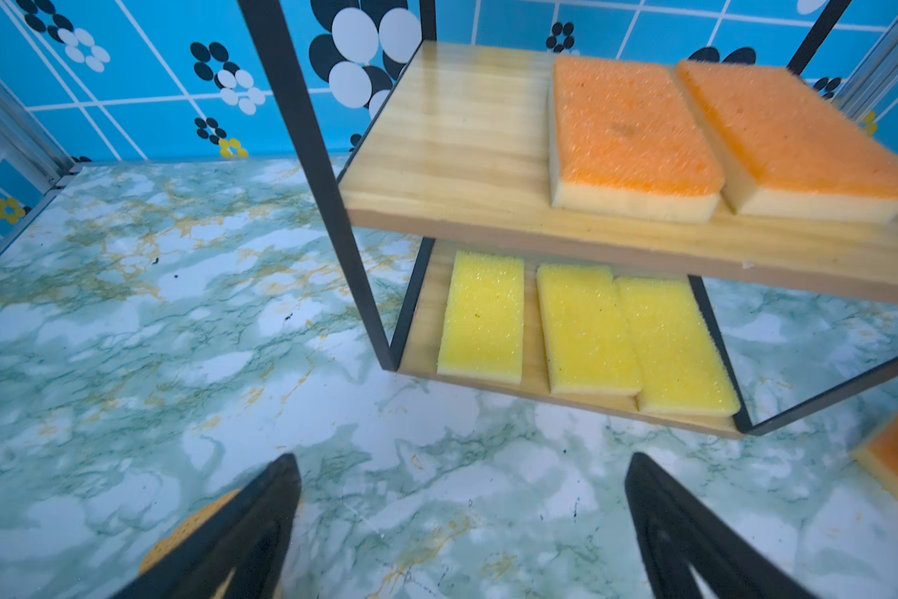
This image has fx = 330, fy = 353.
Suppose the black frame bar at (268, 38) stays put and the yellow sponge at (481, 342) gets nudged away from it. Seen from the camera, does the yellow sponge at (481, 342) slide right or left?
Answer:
right
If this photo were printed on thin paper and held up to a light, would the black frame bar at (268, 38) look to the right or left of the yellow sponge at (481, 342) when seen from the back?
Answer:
right
